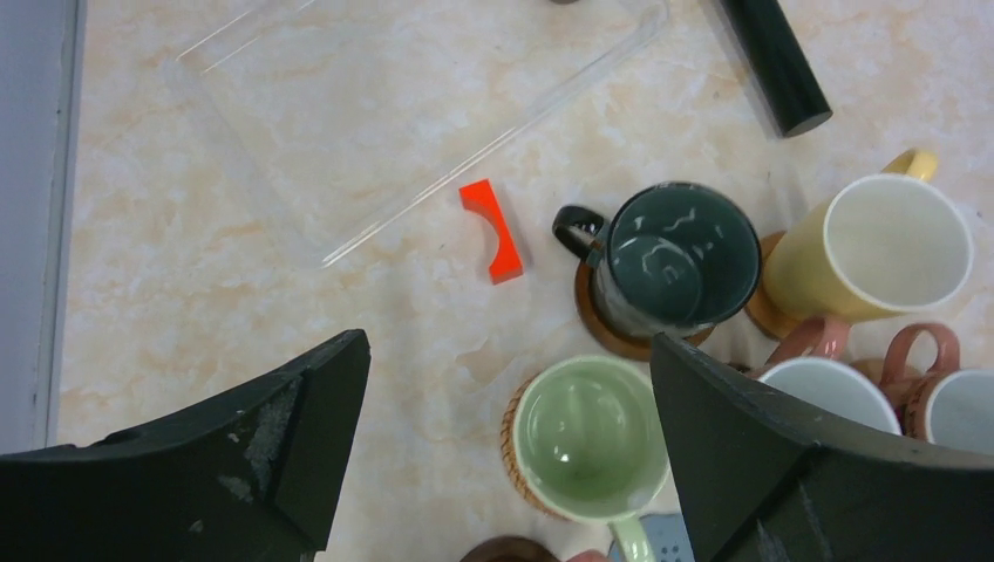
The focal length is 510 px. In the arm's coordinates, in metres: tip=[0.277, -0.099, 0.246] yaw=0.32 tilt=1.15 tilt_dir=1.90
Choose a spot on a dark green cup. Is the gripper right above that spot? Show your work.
Dark green cup: at (674, 256)
Spot straight below the gripper: (512, 395)
Gap right in the image ≈ 0.121 m
Gap up in the image ≈ 0.098 m
Image right, in the arm's axes = (cos(yaw), sin(yaw)) = (cos(0.32), sin(0.32)) = (0.949, 0.315)
Image up, in the arm's axes = (-sin(yaw), cos(yaw)) = (-0.315, 0.949)
Move = gap right · image right + gap up · image up = 0.121 · (0.949, 0.315) + 0.098 · (-0.315, 0.949) = (0.084, 0.131) m
Goal = tip + move = (0.277, -0.099) + (0.084, 0.131) = (0.361, 0.032) m
Distance to move = √(0.084² + 0.131²) = 0.156 m
Lined up (within 0.02 m)? 0.156 ≥ 0.02, so no
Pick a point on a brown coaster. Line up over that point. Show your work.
Brown coaster: at (626, 345)
Spot straight below the gripper: (512, 395)
Gap right in the image ≈ 0.083 m
Gap up in the image ≈ 0.034 m
Image right, in the arm's axes = (cos(yaw), sin(yaw)) = (cos(0.32), sin(0.32)) = (0.949, 0.315)
Image up, in the arm's axes = (-sin(yaw), cos(yaw)) = (-0.315, 0.949)
Move = gap right · image right + gap up · image up = 0.083 · (0.949, 0.315) + 0.034 · (-0.315, 0.949) = (0.068, 0.058) m
Goal = tip + move = (0.277, -0.099) + (0.068, 0.058) = (0.345, -0.041) m
Distance to move = √(0.068² + 0.058²) = 0.089 m
Lined up already (within 0.02 m)? 0.089 ≥ 0.02, so no
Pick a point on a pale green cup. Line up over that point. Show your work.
Pale green cup: at (591, 459)
Spot straight below the gripper: (512, 395)
Gap right in the image ≈ 0.055 m
Gap up in the image ≈ -0.044 m
Image right, in the arm's axes = (cos(yaw), sin(yaw)) = (cos(0.32), sin(0.32)) = (0.949, 0.315)
Image up, in the arm's axes = (-sin(yaw), cos(yaw)) = (-0.315, 0.949)
Move = gap right · image right + gap up · image up = 0.055 · (0.949, 0.315) + (-0.044) · (-0.315, 0.949) = (0.066, -0.024) m
Goal = tip + move = (0.277, -0.099) + (0.066, -0.024) = (0.343, -0.123) m
Distance to move = √(0.066² + (-0.024)²) = 0.070 m
Lined up already (within 0.02 m)? 0.070 ≥ 0.02, so no
